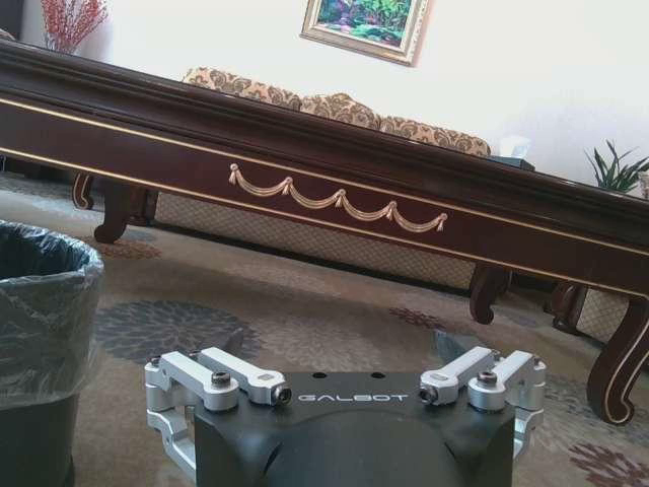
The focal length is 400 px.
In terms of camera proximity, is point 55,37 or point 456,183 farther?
point 55,37

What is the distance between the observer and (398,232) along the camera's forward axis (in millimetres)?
823

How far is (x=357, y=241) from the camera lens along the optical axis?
196.8 cm

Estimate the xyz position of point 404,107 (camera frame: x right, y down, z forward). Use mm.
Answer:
(589, -974, 2773)

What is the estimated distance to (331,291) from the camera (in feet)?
5.064

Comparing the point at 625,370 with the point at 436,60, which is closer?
the point at 625,370

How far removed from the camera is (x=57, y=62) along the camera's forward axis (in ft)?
2.329

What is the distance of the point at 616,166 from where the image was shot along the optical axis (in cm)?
268.4

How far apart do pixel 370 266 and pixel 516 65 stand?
1925 mm

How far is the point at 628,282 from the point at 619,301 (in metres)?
0.822

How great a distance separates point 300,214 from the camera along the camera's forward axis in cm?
80.8

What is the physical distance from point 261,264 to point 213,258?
0.209m

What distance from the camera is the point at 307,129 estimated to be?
756mm

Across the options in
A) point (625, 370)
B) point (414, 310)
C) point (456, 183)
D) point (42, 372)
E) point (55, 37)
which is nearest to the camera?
point (42, 372)

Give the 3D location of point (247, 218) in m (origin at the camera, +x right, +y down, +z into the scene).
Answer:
(-0.349, -0.133, 1.926)

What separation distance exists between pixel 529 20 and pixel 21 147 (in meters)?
3.134

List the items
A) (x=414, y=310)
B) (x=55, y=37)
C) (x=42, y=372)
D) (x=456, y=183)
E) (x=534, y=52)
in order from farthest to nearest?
(x=534, y=52), (x=55, y=37), (x=414, y=310), (x=456, y=183), (x=42, y=372)

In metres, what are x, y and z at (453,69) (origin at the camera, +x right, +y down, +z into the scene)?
(0.931, -1.230, 2.746)

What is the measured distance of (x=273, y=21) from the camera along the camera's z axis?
8.697 ft

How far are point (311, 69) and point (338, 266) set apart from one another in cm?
148.5

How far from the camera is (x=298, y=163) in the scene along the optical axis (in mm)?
787

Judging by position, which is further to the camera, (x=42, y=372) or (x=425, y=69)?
(x=425, y=69)

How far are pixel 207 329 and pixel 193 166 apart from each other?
378 mm
